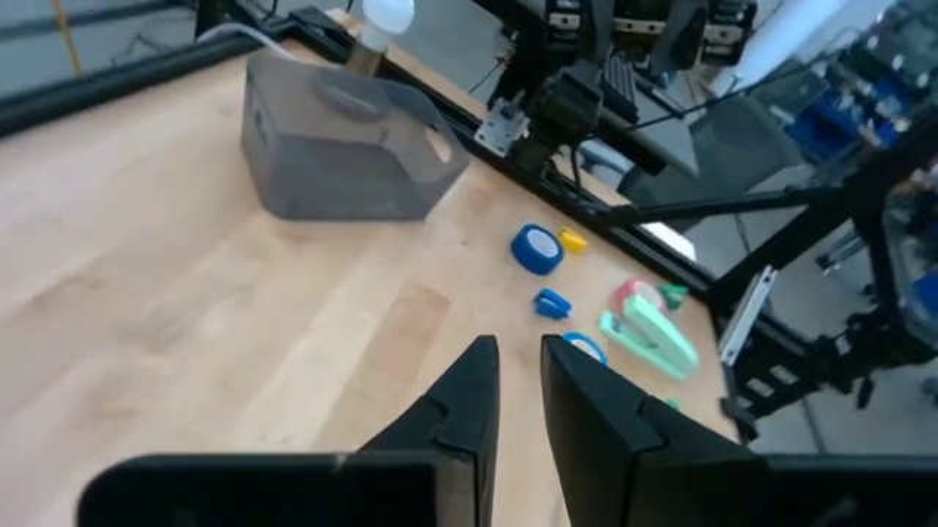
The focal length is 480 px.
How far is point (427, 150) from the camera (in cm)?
53.5
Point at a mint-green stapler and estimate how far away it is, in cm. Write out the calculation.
Location: (642, 331)
Edges: (623, 316), (698, 365)
Span in pixels = sqrt((698 - 623)^2 + (365 - 316)^2) = 90 px
Physical span: about 10.1 cm
Distance from the camera = focal length * physical span / span in pixels = 480 * 10.1 / 90 = 53.9 cm
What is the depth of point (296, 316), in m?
0.365
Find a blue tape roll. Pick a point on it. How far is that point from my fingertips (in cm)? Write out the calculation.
Where the fingertips would meet: at (516, 351), depth: about 11.0 cm
Blue tape roll: at (535, 243), depth: about 55.3 cm
Ahead = object depth - fingertip depth = 55.3 - 11.0 = 44.3 cm
Right of the fingertips: about 6.3 cm
Down from the fingertips: about -4.8 cm
Distance = sqrt(ahead^2 + right^2 + down^2) = sqrt(44.3^2 + 6.3^2 + (-4.8)^2) = 45.0 cm
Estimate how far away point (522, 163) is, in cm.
68.0
